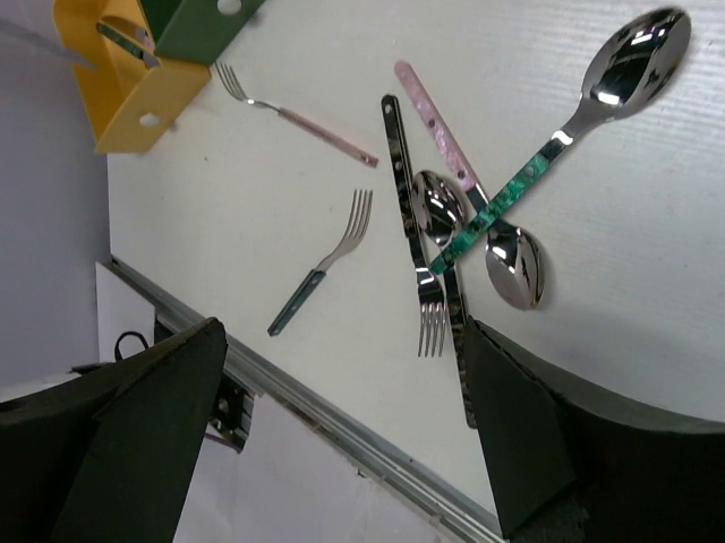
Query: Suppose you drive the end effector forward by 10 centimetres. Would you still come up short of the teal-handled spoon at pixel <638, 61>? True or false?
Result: true
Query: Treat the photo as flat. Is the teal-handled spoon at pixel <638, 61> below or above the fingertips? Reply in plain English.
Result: The teal-handled spoon at pixel <638, 61> appears above the fingertips in the photo.
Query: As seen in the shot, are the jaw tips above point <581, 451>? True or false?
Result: True.
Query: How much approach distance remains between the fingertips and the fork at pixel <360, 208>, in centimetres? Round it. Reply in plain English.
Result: To be level with the fork at pixel <360, 208>, the gripper must still advance 22 centimetres.
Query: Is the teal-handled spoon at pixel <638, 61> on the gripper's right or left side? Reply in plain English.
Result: Relative to my fingers, the teal-handled spoon at pixel <638, 61> is on my right.
